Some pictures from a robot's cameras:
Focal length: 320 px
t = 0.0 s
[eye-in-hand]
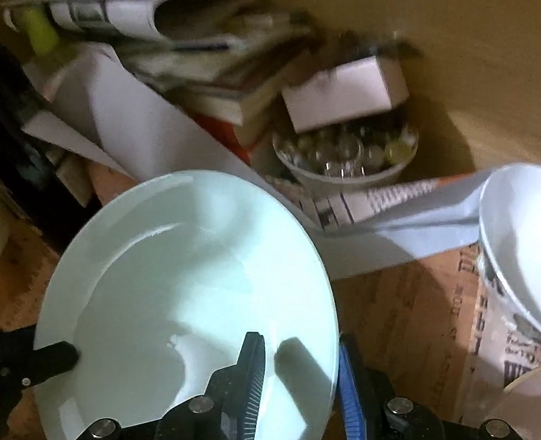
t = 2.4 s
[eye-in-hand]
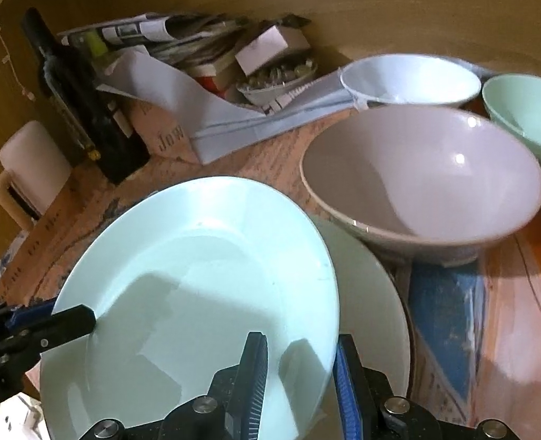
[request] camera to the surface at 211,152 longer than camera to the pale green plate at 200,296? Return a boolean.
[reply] True
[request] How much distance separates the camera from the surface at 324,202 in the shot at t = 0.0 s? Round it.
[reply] 22 cm.
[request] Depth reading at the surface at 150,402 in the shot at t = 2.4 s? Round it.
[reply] 13 cm.
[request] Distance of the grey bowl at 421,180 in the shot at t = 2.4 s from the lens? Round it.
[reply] 24 cm.
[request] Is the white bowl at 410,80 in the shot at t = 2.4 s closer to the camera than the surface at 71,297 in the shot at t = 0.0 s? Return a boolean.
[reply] False
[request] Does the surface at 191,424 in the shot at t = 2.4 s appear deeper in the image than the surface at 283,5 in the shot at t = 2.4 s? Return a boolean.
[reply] False
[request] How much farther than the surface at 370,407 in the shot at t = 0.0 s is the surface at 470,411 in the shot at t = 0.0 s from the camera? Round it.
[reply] 6 cm.
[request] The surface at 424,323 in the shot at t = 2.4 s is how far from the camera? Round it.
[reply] 16 cm.
